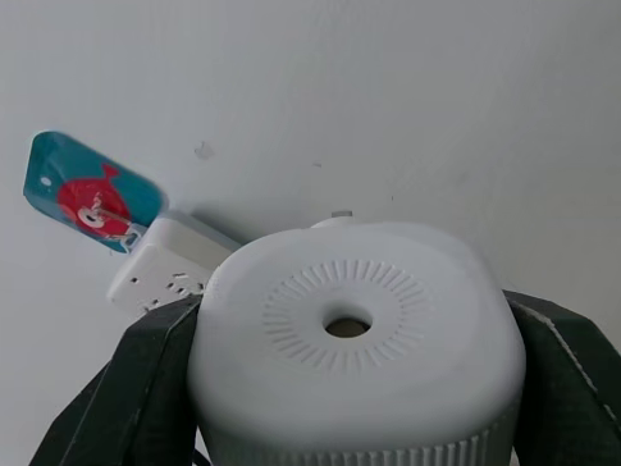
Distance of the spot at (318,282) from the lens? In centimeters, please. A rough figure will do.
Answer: Approximately 9 centimeters.
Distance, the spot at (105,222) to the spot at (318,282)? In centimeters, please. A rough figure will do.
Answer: Best guess: 28 centimeters.
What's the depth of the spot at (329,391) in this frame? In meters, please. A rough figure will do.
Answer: Somewhere near 0.07 meters.
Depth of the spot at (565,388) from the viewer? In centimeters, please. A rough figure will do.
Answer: About 7 centimeters from the camera.
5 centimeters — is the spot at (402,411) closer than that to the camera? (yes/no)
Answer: No
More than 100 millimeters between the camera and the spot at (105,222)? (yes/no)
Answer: Yes
